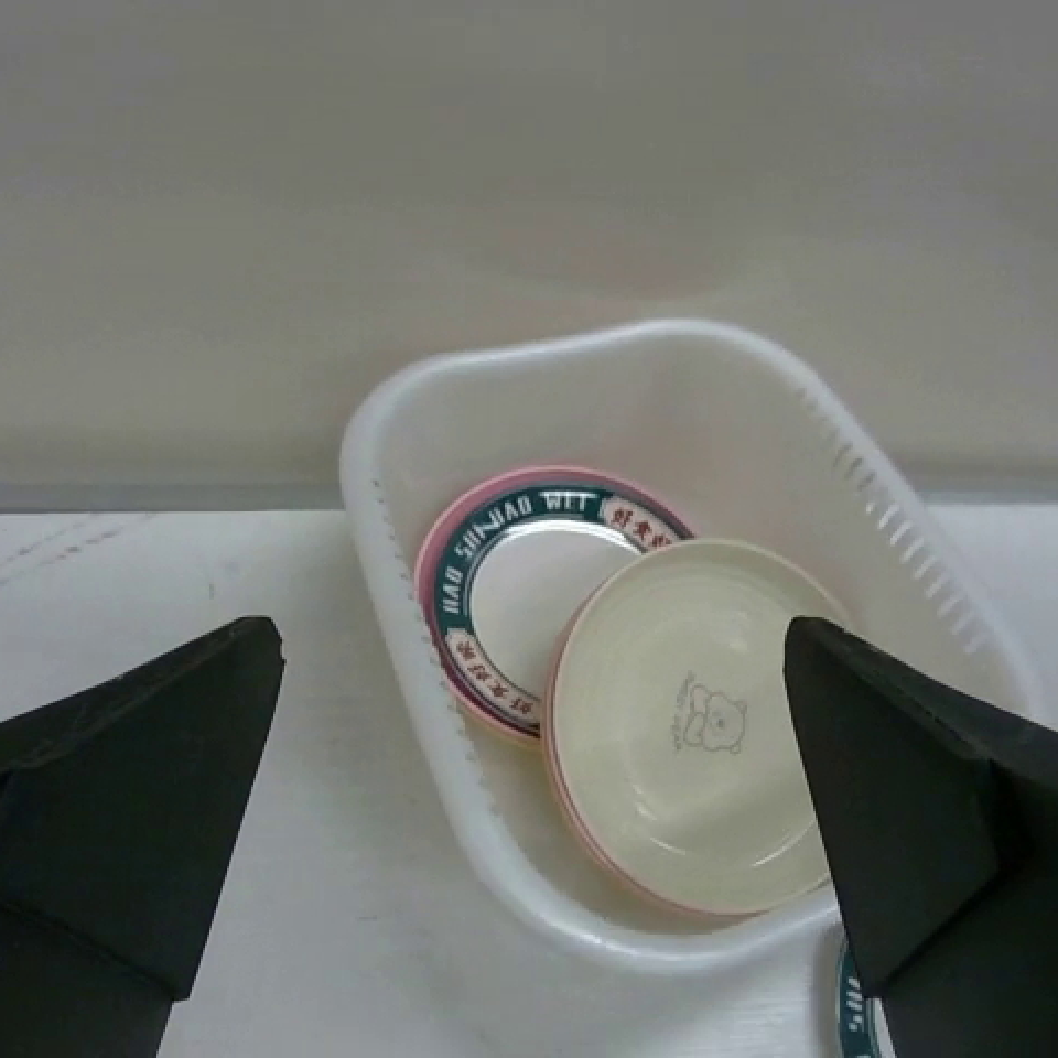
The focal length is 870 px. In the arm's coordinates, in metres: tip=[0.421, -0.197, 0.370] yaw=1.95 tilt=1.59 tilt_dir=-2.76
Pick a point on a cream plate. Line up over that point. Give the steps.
Cream plate: at (671, 739)
Where the gripper would land: (470, 1039)
Gap right in the image ≈ 0.097 m
Gap up in the image ≈ 0.138 m
Image right, in the arm's axes = (cos(yaw), sin(yaw)) = (cos(1.95), sin(1.95)) = (-0.370, 0.929)
Image up, in the arm's axes = (-sin(yaw), cos(yaw)) = (-0.929, -0.370)
Move = gap right × image right + gap up × image up = 0.097 × (-0.370, 0.929) + 0.138 × (-0.929, -0.370) = (-0.164, 0.039) m
Goal = tip + move = (0.421, -0.197) + (-0.164, 0.039) = (0.257, -0.158) m
Distance to move = √((-0.164)² + 0.039²) = 0.169 m
Lined up to begin with (within 0.02 m)? 0.169 ≥ 0.02, so no
